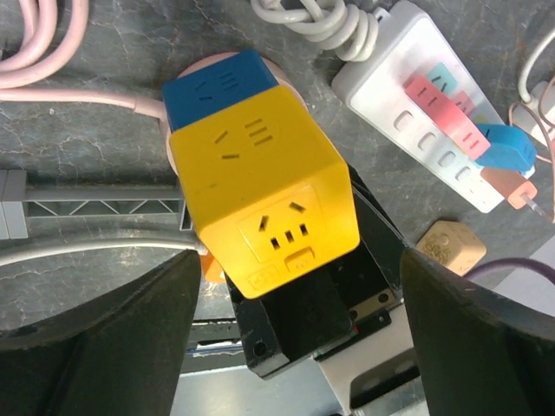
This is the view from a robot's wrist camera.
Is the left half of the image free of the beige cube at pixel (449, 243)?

yes

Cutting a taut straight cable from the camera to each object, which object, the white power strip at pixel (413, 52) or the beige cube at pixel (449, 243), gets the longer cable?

the beige cube

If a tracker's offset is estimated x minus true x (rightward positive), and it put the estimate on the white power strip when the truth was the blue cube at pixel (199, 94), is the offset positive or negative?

positive

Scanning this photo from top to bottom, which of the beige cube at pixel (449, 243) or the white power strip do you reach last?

the beige cube

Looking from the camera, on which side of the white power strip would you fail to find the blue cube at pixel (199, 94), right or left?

right

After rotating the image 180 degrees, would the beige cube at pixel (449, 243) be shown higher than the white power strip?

yes

